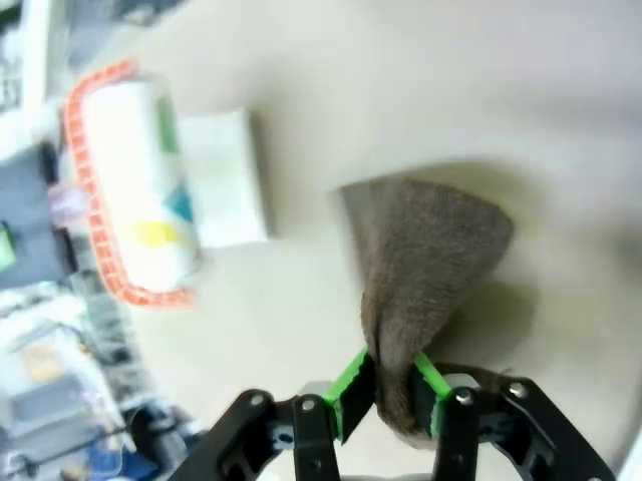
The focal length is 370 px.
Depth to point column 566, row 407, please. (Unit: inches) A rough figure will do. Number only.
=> 7
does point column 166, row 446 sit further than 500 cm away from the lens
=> no
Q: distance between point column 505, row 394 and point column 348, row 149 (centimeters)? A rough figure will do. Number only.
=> 18
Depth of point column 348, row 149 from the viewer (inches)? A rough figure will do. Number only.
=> 9
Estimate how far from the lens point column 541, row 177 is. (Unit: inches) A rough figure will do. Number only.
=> 6
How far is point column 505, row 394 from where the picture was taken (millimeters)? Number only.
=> 85
